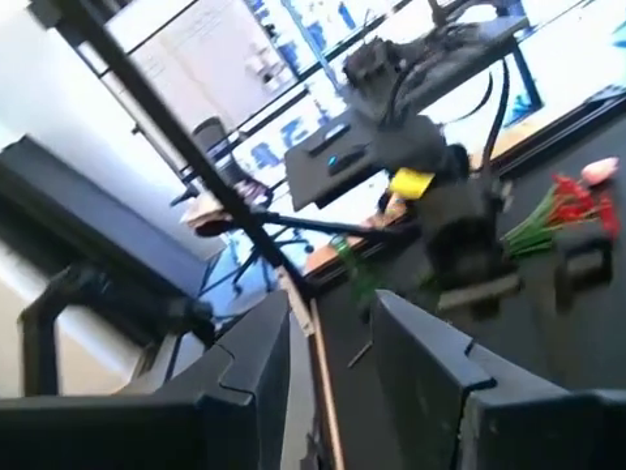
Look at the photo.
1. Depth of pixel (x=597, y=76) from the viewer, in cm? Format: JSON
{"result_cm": 260.5}
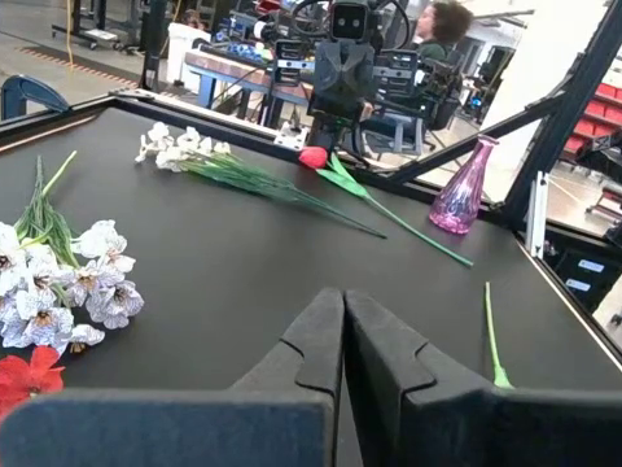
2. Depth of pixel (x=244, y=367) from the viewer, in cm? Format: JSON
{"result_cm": 29.6}
